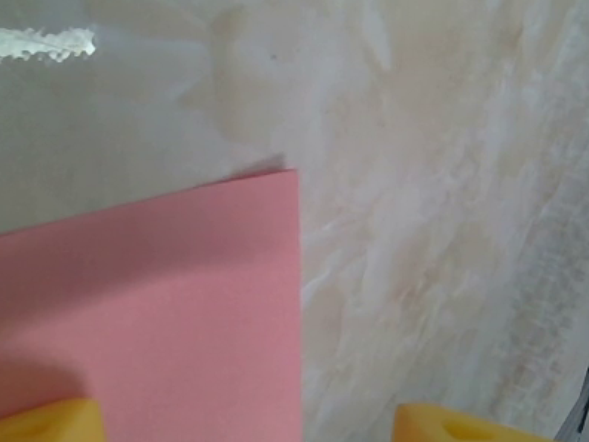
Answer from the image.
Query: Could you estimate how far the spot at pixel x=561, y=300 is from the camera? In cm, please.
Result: 38.7cm.
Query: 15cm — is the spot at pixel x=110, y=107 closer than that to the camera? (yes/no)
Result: Yes.
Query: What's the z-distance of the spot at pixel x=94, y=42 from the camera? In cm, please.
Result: 7.5cm.
